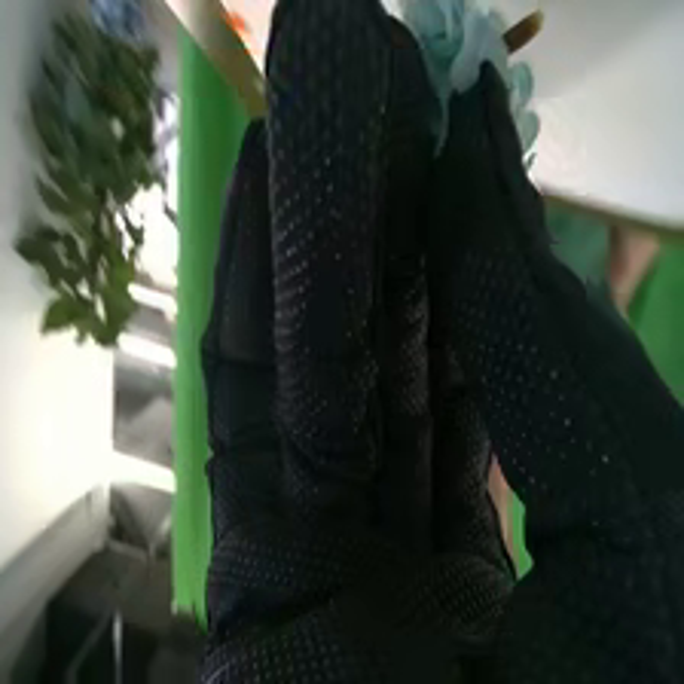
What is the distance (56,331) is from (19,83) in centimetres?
96.2

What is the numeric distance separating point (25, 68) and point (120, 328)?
1.107 metres

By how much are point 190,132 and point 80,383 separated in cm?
260.0

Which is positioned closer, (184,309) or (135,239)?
(184,309)

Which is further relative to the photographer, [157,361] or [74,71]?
[157,361]

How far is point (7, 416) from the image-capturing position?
2360 millimetres

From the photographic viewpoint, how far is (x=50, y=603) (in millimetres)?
2566

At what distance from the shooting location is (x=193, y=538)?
1354 mm

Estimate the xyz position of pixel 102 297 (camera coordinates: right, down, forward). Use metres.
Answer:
(-1.869, -0.182, 2.634)

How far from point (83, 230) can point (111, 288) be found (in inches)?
11.47

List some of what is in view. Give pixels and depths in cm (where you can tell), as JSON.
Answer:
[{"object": "pale blue-green flower", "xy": [456, 47]}, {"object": "leafy green plant", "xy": [83, 184], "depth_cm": 248.1}]

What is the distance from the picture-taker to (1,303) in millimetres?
2277

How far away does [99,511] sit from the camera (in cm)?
319.6

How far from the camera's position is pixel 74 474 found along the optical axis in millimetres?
2984

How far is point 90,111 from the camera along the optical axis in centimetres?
244.4

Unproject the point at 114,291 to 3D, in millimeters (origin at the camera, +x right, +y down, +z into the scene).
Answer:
(-1794, -211, 2664)

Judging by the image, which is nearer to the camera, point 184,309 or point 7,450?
point 184,309

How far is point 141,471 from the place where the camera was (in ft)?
11.629
